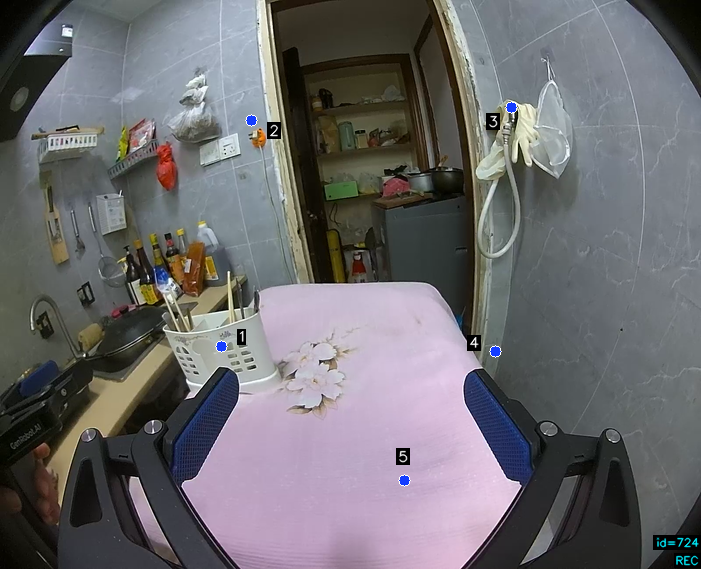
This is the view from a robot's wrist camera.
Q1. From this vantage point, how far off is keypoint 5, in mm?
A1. It's roughly 232 mm from the lens.

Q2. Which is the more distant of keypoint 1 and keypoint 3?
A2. Keypoint 3 is deeper.

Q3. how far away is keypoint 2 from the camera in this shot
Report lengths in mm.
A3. Approximately 784 mm.

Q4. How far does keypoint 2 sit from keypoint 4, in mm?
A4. Approximately 1426 mm.

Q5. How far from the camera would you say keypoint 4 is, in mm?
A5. Maybe 1121 mm.

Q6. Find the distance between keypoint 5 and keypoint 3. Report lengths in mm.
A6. It comes to 944 mm.

